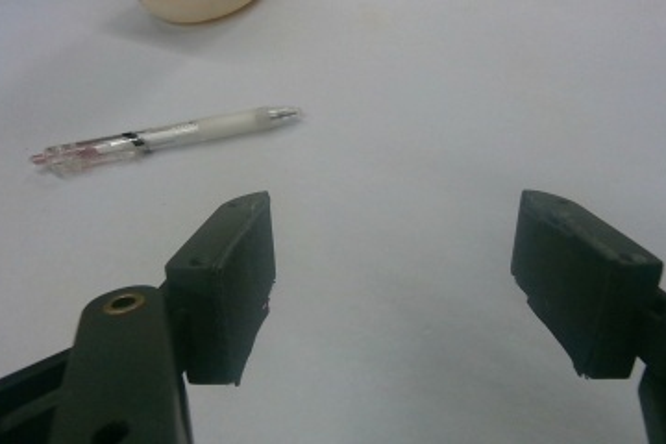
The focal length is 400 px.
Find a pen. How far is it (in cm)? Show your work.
Pixel: (163, 139)
Edge pixels: (37, 165), (300, 112)
Span in pixels = sqrt((300 - 37)^2 + (165 - 112)^2) = 268 px
Physical span ≈ 14.8 cm
Depth = focal length * physical span / span in pixels = 400 * 14.8 / 268 = 22.1 cm
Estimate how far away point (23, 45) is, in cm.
30.5
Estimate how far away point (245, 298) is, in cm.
8.1
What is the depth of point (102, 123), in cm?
23.8
